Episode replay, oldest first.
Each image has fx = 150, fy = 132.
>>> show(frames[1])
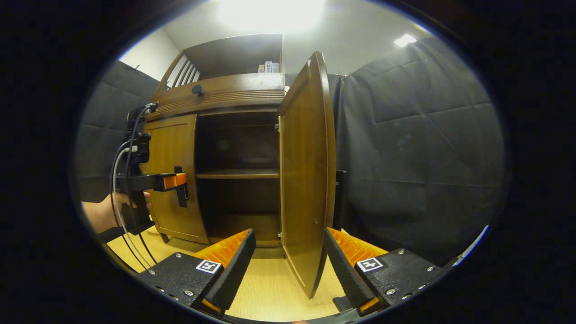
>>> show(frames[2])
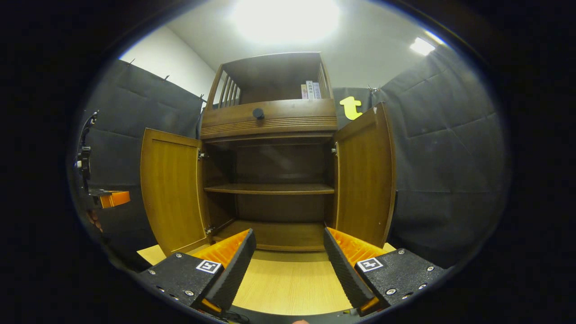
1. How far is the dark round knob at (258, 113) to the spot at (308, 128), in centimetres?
18.1cm
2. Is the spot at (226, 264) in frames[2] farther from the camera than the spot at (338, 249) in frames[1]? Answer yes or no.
no
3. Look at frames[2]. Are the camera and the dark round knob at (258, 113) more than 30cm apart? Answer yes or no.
yes
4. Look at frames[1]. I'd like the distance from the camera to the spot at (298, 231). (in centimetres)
25.3cm
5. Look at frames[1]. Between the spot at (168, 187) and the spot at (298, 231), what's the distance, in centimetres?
32.3cm
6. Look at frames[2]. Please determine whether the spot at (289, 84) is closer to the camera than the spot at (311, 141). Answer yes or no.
no
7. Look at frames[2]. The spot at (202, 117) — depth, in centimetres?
50.4cm
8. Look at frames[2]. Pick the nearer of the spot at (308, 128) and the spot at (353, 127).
the spot at (353, 127)
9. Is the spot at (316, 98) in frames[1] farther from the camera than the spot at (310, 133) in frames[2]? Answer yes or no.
no
